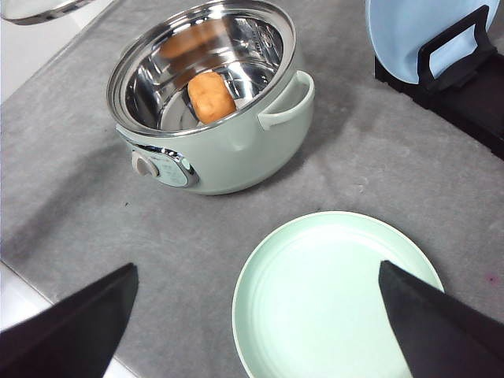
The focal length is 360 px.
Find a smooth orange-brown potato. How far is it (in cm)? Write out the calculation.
Pixel: (213, 101)
Edges: (192, 105), (226, 88)
Size in the image = √((226 - 192)² + (105 - 88)²) = 38 px
True size ≈ 4.8 cm
Depth = focal length × true size / size in the image = 360 × 4.8 / 38 = 45.5 cm
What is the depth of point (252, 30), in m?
0.463
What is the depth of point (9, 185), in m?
0.609
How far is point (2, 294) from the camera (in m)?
0.486
